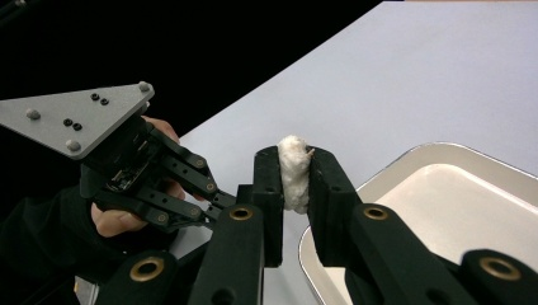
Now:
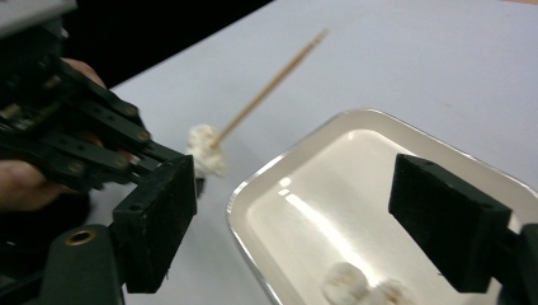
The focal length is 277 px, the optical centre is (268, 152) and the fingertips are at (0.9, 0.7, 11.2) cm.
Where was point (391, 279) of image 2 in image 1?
out of view
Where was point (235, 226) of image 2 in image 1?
[305, 265]
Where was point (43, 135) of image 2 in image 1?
[138, 191]
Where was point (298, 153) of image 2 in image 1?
[371, 190]
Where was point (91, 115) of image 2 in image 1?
[170, 169]
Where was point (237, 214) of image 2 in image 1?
[308, 253]
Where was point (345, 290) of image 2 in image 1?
out of view
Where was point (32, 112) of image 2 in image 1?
[130, 173]
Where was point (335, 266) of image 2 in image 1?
out of view
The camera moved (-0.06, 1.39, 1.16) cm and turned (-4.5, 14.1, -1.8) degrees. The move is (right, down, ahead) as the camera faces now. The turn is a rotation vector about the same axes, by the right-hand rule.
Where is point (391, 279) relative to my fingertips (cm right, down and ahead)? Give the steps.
Match in image 1: out of view, so can't triangulate
Depth by eye ≈ 16.0 cm
Right of the camera = (x - centre x) × depth / focal length = (391 - 268) × 16.0 / 277 = 7.1 cm
Down from the camera = (y - centre y) × depth / focal length = (279 - 152) × 16.0 / 277 = 7.3 cm
From the fingertips = (right, down, depth) - fingertips = (7.1, 7.3, 16.0) - (0.9, 0.7, 11.2) = (6.2, 6.6, 4.8) cm
Between the fingers? no
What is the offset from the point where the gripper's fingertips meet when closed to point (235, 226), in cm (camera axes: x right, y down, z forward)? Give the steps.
Match in image 1: (305, 265)
Lens distortion: small
With the camera's turn undone = (305, 265) rotated by (4.5, -14.1, 1.8) degrees = (233, 240)
Shift in y = 240 - 226 = 14 px
Pixels from centre = 240 - 152 = 88 px
Depth = (focal length × move down - pixels from centre × move ahead) / shift = (277 × 1.39 - 88 × 1.16) / 14 = (385.03 - 102.08) / 14 = 282.95 / 14 = 20.2 cm
Right of the camera = (x - centre x) × depth / focal length = (235 - 268) × 20.2 / 277 = -2.4 cm
Down from the camera = (y - centre y) × depth / focal length = (226 - 152) × 20.2 / 277 = 5.4 cm
From the fingertips = (right, down, depth) - fingertips = (-2.4, 5.4, 20.2) - (0.9, 0.7, 11.2) = (-3.3, 4.7, 9.0) cm
Between the fingers? no
